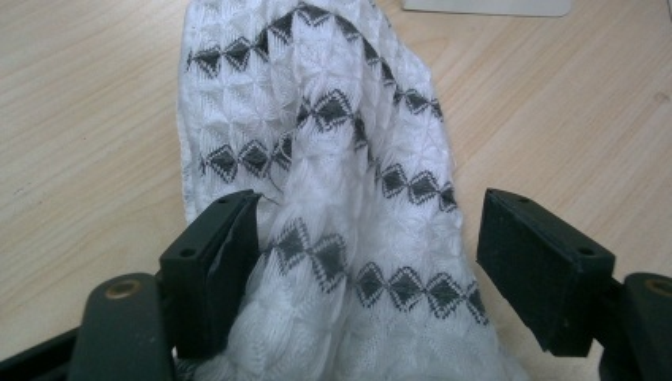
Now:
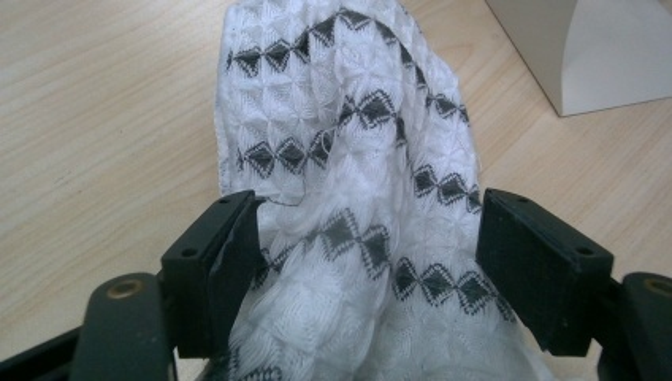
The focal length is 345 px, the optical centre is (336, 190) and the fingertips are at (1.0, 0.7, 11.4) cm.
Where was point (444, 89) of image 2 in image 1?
[416, 84]
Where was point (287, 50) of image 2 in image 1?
[247, 48]
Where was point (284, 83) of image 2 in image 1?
[245, 83]
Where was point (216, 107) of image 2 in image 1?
[178, 109]
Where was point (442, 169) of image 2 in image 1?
[413, 167]
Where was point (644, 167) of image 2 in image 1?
[623, 157]
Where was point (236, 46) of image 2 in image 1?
[196, 46]
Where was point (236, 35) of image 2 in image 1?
[196, 34]
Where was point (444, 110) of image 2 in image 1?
[415, 106]
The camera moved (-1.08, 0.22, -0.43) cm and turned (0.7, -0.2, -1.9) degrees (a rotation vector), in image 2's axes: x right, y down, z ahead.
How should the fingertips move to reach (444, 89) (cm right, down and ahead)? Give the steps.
In image 1: (416, 84)
Lens distortion: small
Corrected for the turn = (416, 84) rotated by (-0.7, 0.2, 1.9) degrees = (420, 91)
Disparity in x = 420 - 444 = -24 px
Pixels from centre = 420 - 336 = 84 px
Depth = (focal length × move right - pixels from centre × move ahead) / disparity = (345 × (-1.08) - 84 × (-0.43)) / (-24) = (-372.6 - (-36.12)) / (-24) = -336.48 / (-24) = 14.0 cm
Right of the camera = (x - centre x) × depth / focal length = (444 - 336) × 14.0 / 345 = 4.4 cm
Down from the camera = (y - centre y) × depth / focal length = (89 - 190) × 14.0 / 345 = -4.1 cm
From the fingertips = (right, down, depth) - fingertips = (4.4, -4.1, 14.0) - (1.0, 0.7, 11.4) = (3.4, -4.8, 2.6) cm
Is that point where the fingertips would close? no
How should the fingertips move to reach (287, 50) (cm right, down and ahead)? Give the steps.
In image 1: (247, 48)
Lens distortion: small
Corrected for the turn = (247, 48) rotated by (-0.7, 0.2, 1.9) degrees = (253, 50)
Disparity in x = 253 - 287 = -34 px
Pixels from centre = 253 - 336 = -83 px
Depth = (focal length × move right - pixels from centre × move ahead) / disparity = (345 × (-1.08) - (-83) × (-0.43)) / (-34) = (-372.6 - 35.69) / (-34) = -408.29 / (-34) = 12.0 cm
Right of the camera = (x - centre x) × depth / focal length = (287 - 336) × 12.0 / 345 = -1.7 cm
Down from the camera = (y - centre y) × depth / focal length = (50 - 190) × 12.0 / 345 = -4.9 cm
From the fingertips = (right, down, depth) - fingertips = (-1.7, -4.9, 12.0) - (1.0, 0.7, 11.4) = (-2.7, -5.6, 0.6) cm
Is that point where the fingertips would close? no
